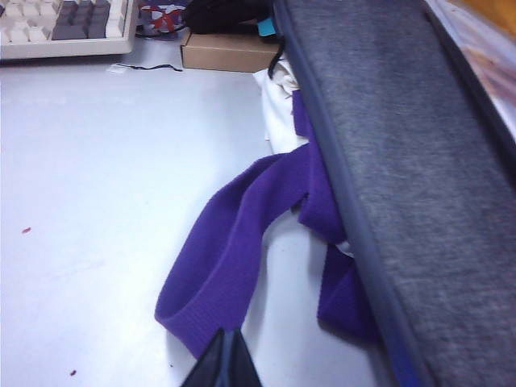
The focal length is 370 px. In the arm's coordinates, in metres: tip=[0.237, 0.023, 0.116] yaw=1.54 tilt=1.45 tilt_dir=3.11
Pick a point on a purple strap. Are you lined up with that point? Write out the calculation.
Purple strap: at (235, 249)
Spot straight below the gripper: below the picture
Gap right in the picture: about -0.007 m
Gap up in the picture: about 0.094 m
Picture right, in the arm's axes = (cos(yaw), sin(yaw)) = (cos(1.54), sin(1.54)) = (0.031, 1.000)
Picture up, in the arm's axes = (-sin(yaw), cos(yaw)) = (-1.000, 0.031)
Move = gap right * picture right + gap up * picture up = -0.007 * (0.031, 1.000) + 0.094 * (-1.000, 0.031) = (-0.094, -0.004) m
Goal = tip + move = (0.237, 0.023) + (-0.094, -0.004) = (0.143, 0.019) m
Distance to move = sqrt((-0.094)^2 + (-0.004)^2) = 0.094 m
Lined up (within 0.02 m)? 0.094 >= 0.02, so no
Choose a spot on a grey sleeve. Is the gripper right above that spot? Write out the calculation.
Grey sleeve: at (404, 161)
Spot straight below the gripper: below the picture
Gap right in the picture: about 0.086 m
Gap up in the picture: about 0.124 m
Picture right, in the arm's axes = (cos(yaw), sin(yaw)) = (cos(1.54), sin(1.54)) = (0.031, 1.000)
Picture up, in the arm's axes = (-sin(yaw), cos(yaw)) = (-1.000, 0.031)
Move = gap right * picture right + gap up * picture up = 0.086 * (0.031, 1.000) + 0.124 * (-1.000, 0.031) = (-0.121, 0.090) m
Goal = tip + move = (0.237, 0.023) + (-0.121, 0.090) = (0.116, 0.113) m
Distance to move = sqrt((-0.121)^2 + 0.090^2) = 0.151 m
Lined up (within 0.02 m)? 0.151 >= 0.02, so no
